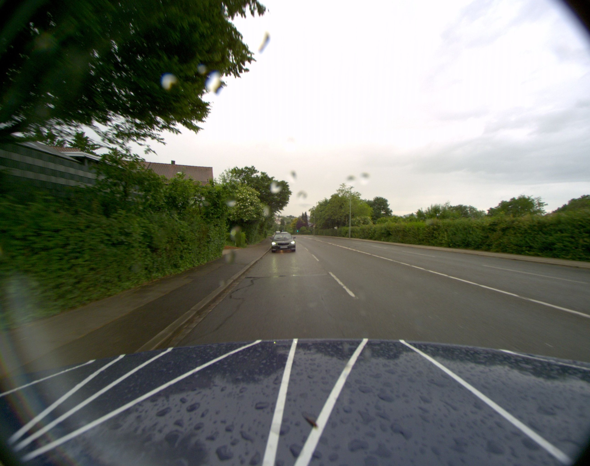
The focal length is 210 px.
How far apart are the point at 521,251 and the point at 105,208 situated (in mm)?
19939

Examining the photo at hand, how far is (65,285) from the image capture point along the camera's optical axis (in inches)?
144

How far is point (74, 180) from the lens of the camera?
22.8ft

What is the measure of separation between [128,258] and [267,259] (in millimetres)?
7997

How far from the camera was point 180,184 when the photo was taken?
8.93 meters

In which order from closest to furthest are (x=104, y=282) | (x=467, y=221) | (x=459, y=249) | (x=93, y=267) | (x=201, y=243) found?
(x=93, y=267) → (x=104, y=282) → (x=201, y=243) → (x=459, y=249) → (x=467, y=221)

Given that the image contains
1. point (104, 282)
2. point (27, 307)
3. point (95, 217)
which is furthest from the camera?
point (95, 217)

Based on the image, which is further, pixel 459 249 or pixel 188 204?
pixel 459 249

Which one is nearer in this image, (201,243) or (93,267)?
(93,267)

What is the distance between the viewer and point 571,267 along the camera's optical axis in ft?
26.4

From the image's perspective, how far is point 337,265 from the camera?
359 inches

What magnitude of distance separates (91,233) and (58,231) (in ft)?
1.74

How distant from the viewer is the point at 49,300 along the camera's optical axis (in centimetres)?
349

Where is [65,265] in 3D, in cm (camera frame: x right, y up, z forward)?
(-409, -54, 367)

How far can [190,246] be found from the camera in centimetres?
804

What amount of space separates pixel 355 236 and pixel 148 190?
38525 millimetres

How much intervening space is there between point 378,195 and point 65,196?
76571 mm

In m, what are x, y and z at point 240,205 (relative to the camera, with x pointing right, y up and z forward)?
(-5.24, 2.78, 19.43)

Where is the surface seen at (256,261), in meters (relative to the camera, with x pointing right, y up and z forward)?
(-2.20, -1.45, 11.44)

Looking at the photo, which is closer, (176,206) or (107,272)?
(107,272)

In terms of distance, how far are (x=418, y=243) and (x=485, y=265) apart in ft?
44.8

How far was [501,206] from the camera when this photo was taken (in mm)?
69143

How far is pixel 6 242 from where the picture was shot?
9.35 ft
